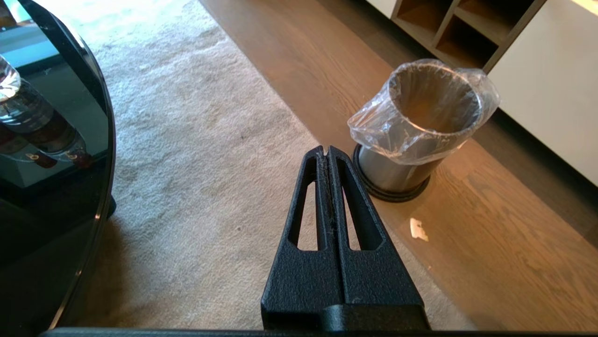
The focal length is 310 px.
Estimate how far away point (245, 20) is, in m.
1.207
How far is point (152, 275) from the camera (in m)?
0.728
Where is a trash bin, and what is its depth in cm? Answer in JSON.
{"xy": [437, 101], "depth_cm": 71.4}
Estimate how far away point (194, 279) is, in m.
0.729
